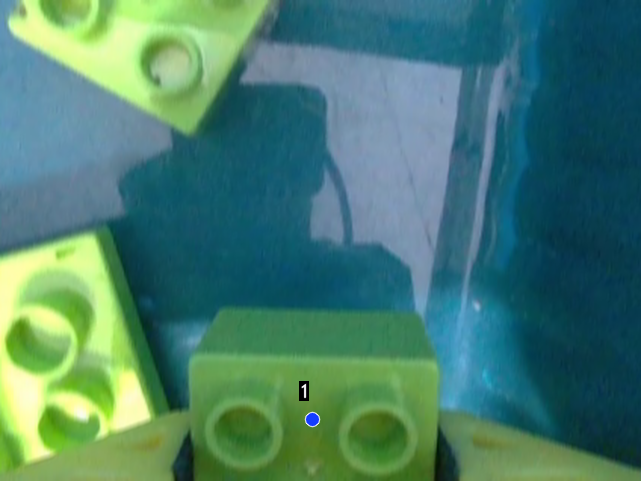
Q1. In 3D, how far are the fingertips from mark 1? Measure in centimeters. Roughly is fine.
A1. 2 cm

